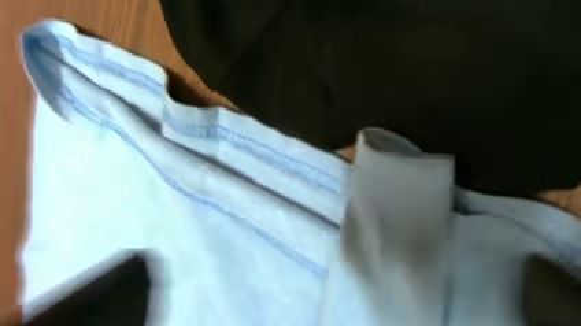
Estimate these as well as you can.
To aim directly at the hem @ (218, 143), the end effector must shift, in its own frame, down.
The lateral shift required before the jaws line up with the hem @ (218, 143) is 0.052 m left.
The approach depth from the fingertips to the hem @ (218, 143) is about 0.099 m.
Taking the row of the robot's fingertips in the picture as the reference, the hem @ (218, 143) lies above it.
